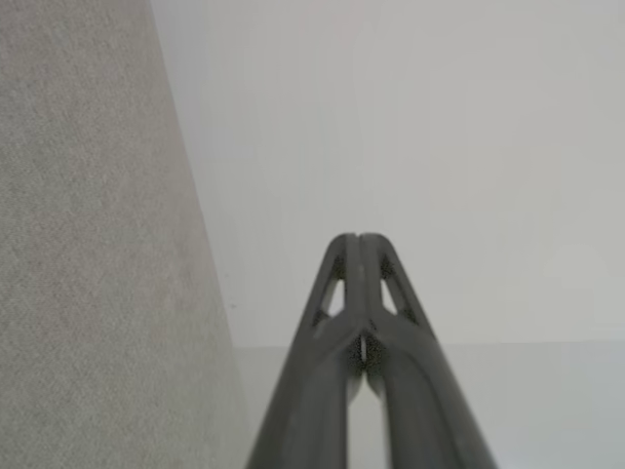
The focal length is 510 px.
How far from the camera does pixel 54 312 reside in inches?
9.50

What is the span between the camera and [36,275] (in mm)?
228

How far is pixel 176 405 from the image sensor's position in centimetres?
39.0

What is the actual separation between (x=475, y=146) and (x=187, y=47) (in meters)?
0.345

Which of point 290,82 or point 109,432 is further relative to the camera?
point 290,82

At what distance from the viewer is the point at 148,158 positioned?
33.9cm

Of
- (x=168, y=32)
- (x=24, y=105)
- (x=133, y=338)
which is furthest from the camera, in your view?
(x=168, y=32)

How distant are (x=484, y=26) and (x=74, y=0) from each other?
387mm

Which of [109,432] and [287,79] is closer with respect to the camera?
[109,432]

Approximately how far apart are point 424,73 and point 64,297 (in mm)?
416

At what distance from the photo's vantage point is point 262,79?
1.826 ft

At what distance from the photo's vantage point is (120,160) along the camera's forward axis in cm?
29.9

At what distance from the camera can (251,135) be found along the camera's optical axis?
1.991ft

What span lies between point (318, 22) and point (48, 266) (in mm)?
377

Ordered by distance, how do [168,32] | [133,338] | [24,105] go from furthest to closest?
1. [168,32]
2. [133,338]
3. [24,105]

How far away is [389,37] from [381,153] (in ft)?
0.477

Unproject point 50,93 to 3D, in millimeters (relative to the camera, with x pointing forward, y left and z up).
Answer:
(232, 117, 64)

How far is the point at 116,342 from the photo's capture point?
29.8 cm

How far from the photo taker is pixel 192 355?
42.7 centimetres

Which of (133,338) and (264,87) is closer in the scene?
(133,338)

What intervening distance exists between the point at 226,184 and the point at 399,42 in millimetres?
287

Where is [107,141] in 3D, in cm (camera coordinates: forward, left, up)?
(28.4, 11.2, 5.2)

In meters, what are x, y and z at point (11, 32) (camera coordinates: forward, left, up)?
(0.207, 0.122, 0.082)
